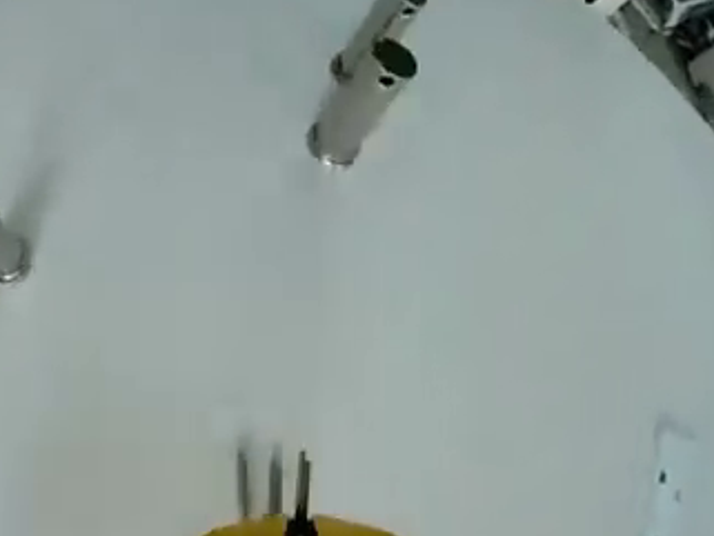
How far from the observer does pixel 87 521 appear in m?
0.128

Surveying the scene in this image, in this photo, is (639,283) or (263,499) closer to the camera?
(263,499)

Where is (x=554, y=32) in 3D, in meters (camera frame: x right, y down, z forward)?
(0.192, -0.220, 0.375)

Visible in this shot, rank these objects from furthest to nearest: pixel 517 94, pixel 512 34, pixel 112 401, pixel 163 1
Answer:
pixel 512 34, pixel 517 94, pixel 163 1, pixel 112 401

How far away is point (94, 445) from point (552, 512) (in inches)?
8.78

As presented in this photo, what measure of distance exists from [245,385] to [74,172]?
112 mm

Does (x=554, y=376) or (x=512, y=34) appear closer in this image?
(x=554, y=376)

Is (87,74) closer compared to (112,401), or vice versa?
(112,401)

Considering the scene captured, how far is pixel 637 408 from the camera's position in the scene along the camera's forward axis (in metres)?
0.266

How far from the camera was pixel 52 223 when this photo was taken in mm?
155

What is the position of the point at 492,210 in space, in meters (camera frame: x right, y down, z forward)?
(0.075, -0.032, 0.252)

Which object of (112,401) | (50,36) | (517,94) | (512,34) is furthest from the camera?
(512,34)

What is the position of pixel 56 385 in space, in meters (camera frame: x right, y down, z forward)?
(-0.105, 0.041, 0.138)

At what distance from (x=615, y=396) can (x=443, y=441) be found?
0.456 feet

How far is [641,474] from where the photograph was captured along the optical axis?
9.99 inches

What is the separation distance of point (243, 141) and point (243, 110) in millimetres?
18

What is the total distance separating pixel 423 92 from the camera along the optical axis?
10.24 inches

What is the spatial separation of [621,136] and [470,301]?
26.5 centimetres

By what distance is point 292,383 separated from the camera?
0.579 ft

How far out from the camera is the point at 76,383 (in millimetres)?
142

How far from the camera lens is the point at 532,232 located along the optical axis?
261mm

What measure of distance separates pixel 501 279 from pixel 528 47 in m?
0.218

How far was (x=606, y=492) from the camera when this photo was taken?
0.234 meters
